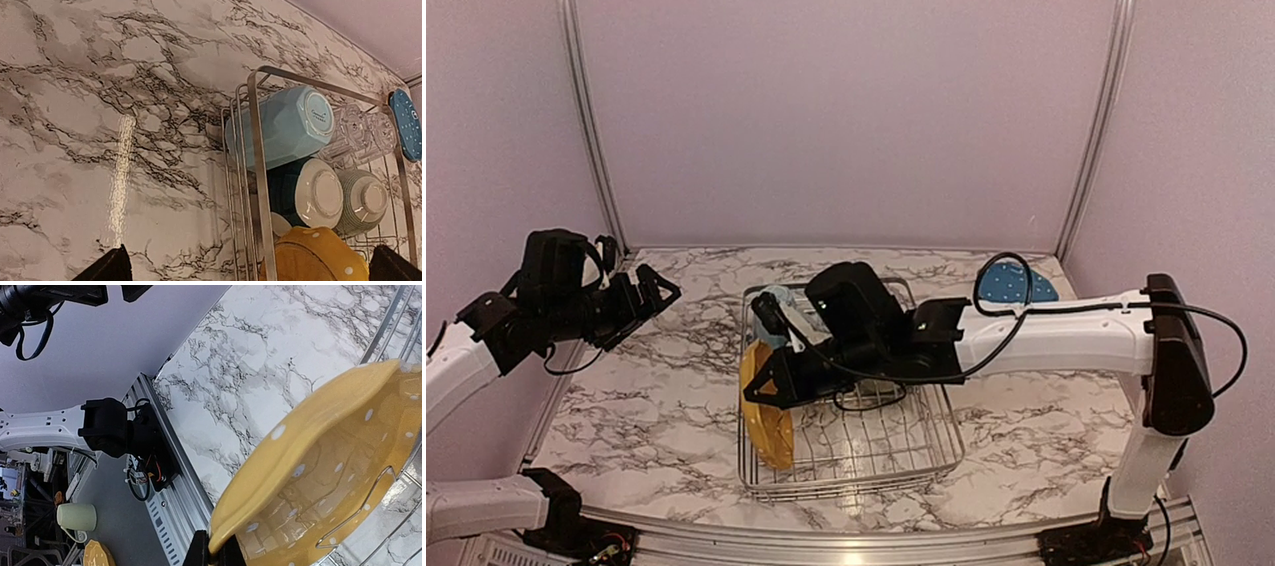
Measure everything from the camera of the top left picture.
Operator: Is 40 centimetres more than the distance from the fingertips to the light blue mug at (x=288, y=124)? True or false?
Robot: True.
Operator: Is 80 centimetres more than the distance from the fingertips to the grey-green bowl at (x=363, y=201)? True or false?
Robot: True.
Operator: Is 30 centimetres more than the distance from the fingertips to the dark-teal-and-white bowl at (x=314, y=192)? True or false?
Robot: True.
